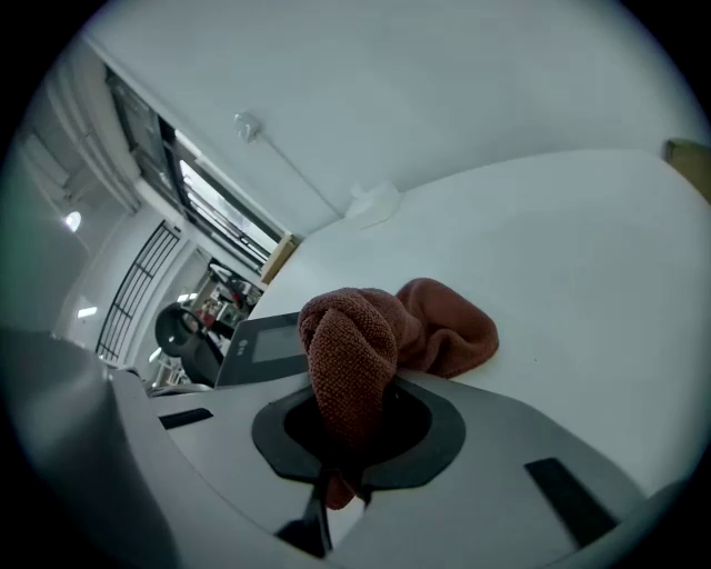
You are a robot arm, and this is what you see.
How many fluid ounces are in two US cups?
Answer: There are 16 US fluid ounces in two US cups.
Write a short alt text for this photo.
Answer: Gripper holding a brown cloth over a white table
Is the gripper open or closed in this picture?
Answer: The gripper appears to be closed around the item it is holding.
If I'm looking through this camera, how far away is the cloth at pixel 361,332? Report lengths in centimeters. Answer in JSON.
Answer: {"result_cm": 7.2}
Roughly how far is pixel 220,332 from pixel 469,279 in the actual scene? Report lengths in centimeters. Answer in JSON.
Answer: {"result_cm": 441.0}
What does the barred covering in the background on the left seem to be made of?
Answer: The dark bars look like they are made of metal.
